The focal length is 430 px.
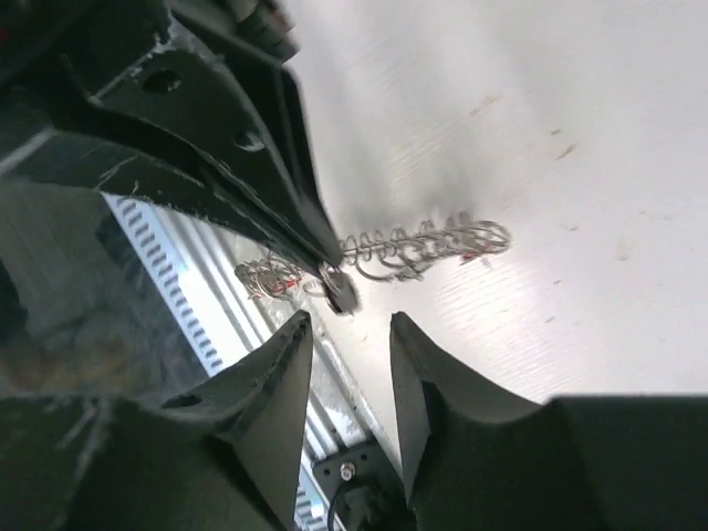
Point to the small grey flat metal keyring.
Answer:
(337,290)

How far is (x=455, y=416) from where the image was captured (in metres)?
0.06

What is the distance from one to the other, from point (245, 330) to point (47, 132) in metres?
0.32

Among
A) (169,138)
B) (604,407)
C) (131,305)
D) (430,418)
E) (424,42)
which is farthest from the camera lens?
(131,305)

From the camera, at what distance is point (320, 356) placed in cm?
38.4

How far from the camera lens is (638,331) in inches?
12.83

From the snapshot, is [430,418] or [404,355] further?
[404,355]

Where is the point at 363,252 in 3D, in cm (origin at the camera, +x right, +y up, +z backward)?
(0.6, 1.3, -35.1)

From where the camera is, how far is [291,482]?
0.10 metres

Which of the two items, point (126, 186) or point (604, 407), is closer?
point (604, 407)

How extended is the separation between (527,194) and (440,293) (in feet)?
0.33

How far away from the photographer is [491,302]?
0.34m

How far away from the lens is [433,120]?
0.33 metres

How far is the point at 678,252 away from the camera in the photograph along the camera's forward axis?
1.020 feet

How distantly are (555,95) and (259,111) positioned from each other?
250mm

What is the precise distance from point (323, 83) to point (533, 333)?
0.849ft

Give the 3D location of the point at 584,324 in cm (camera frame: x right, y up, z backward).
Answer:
(17.8, -4.4, -33.3)

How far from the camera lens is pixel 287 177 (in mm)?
141
